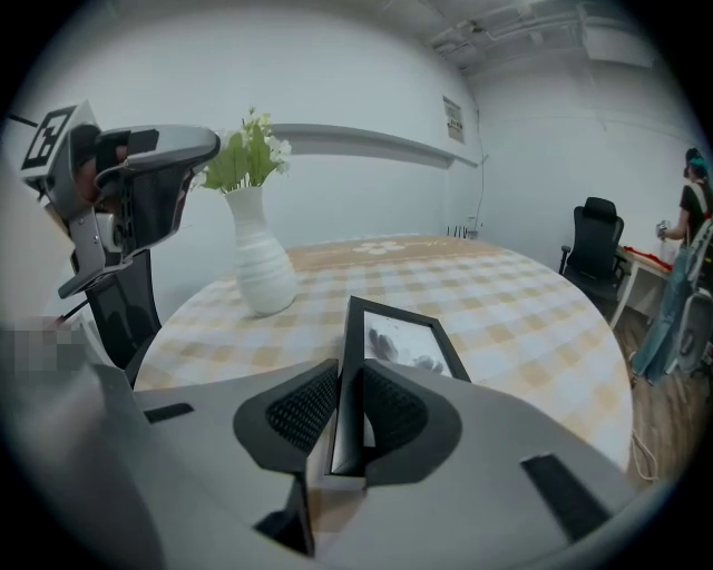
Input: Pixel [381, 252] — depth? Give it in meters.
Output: 0.523 meters.
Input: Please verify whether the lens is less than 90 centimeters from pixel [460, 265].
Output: Yep.
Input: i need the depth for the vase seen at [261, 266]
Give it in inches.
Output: 8.8 inches.
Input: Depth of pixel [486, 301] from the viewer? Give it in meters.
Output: 0.223 meters.
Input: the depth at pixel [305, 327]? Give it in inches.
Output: 8.7 inches.
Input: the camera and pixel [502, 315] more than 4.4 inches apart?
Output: Yep.
